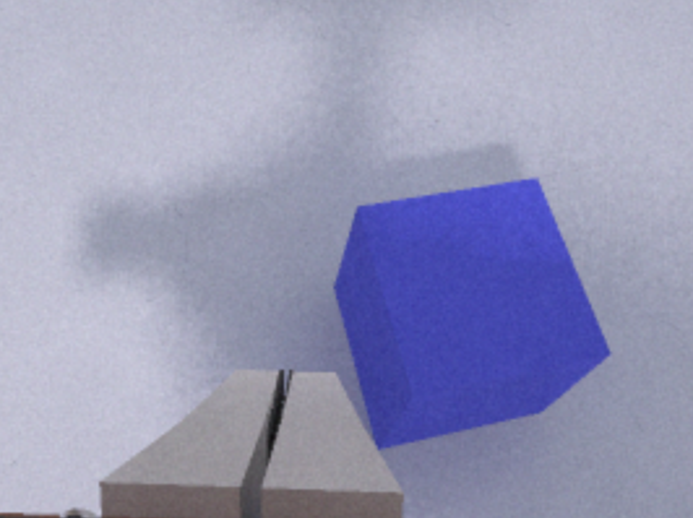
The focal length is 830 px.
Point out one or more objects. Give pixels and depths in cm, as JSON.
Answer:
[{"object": "cube", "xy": [462, 311], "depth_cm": 20.4}]

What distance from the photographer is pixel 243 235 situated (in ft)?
0.857

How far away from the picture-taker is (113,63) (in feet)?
0.930

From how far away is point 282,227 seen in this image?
264mm

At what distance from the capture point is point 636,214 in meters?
0.285

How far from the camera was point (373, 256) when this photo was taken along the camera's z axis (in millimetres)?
207

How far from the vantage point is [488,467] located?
0.787 ft
